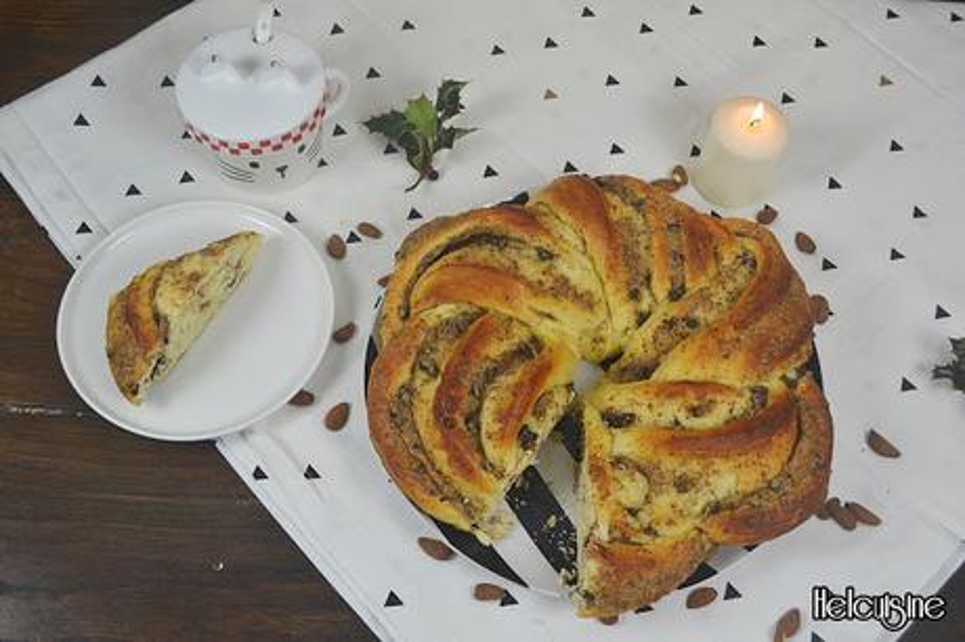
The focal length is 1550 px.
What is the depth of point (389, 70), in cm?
119.8
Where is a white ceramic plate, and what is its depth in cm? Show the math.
Position in the image: (229, 343)
Opposite edges: (61, 353), (332, 298)
Size in pixels = √((332 − 61)² + (353 − 298)²) = 277 px
Actual size ≈ 19.0 cm
Depth = focal length × actual size / size in pixels = 1550 × 19.0 / 277 = 106.3 cm
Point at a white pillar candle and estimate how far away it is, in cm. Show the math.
Position in the image: (739, 152)
Opposite edges: (716, 204), (764, 101)
Size in pixels = √((764 − 716)² + (204 − 101)²) = 114 px
Actual size ≈ 8.1 cm
Depth = focal length × actual size / size in pixels = 1550 × 8.1 / 114 = 110.1 cm
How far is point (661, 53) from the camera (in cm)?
121.4
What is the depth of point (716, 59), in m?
1.215
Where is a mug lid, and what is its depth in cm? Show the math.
Position in the image: (250, 84)
Opposite edges: (177, 93), (324, 76)
Size in pixels = √((324 − 177)² + (93 − 76)²) = 148 px
Actual size ≈ 10.1 cm
Depth = focal length × actual size / size in pixels = 1550 × 10.1 / 148 = 105.8 cm
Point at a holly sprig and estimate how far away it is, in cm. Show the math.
Position in the image: (424, 126)
Opposite edges: (401, 147), (466, 82)
Size in pixels = √((466 − 401)² + (147 − 82)²) = 92 px
Actual size ≈ 6.7 cm
Depth = focal length × actual size / size in pixels = 1550 × 6.7 / 92 = 112.9 cm
